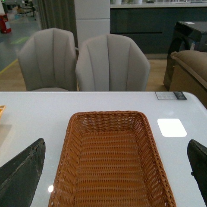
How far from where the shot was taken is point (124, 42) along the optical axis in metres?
1.020

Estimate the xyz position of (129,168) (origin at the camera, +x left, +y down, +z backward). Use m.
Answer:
(-0.070, 0.174, -0.459)

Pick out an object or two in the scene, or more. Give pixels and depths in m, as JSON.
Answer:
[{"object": "brown basket", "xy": [62, 173], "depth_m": 0.387}]

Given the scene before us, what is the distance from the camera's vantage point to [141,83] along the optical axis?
1031 mm

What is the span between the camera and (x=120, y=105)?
742 millimetres

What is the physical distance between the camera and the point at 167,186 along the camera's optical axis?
0.349 meters

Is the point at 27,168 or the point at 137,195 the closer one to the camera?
the point at 27,168

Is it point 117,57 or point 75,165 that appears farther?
point 117,57

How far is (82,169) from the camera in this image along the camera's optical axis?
0.454 metres

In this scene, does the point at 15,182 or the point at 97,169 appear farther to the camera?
the point at 97,169

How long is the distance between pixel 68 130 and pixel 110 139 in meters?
0.137

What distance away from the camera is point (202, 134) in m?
0.604

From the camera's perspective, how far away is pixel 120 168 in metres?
0.460

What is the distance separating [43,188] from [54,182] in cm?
8.3

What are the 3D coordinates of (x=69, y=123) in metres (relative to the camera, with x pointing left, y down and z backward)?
(0.105, 0.061, -0.524)

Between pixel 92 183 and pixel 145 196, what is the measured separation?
130 millimetres

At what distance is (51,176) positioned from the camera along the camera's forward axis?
0.447 m

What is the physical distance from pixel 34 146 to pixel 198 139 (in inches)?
24.36
